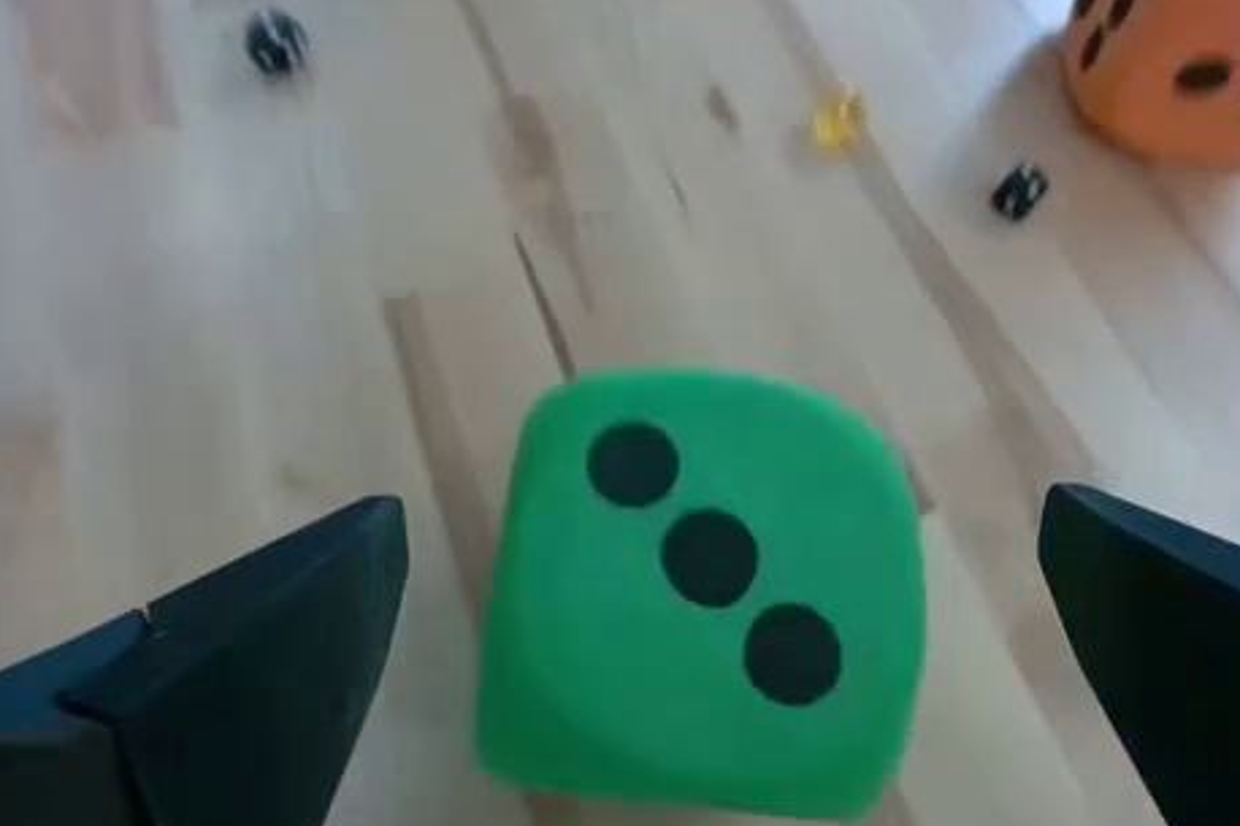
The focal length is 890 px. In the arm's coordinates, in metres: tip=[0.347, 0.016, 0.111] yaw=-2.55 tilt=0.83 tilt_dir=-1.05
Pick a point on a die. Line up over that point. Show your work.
Die: at (707, 589)
Spot straight below the gripper: (703, 623)
Offset right in the picture: about 0.001 m
Offset up in the picture: about 0.007 m
Picture right, in the arm's axes = (cos(yaw), sin(yaw)) = (cos(-2.55), sin(-2.55)) = (-0.830, -0.558)
Picture up, in the arm's axes = (-sin(yaw), cos(yaw)) = (0.558, -0.830)
Move = offset right * picture right + offset up * picture up = 0.001 * (-0.830, -0.558) + 0.007 * (0.558, -0.830) = (0.003, -0.006) m
Target = tip + move = (0.347, 0.016) + (0.003, -0.006) = (0.350, 0.010) m
Distance to move = sqrt(0.003^2 + (-0.006)^2) = 0.007 m
Lined up to begin with (within 0.02 m)? 0.007 < 0.02, so yes
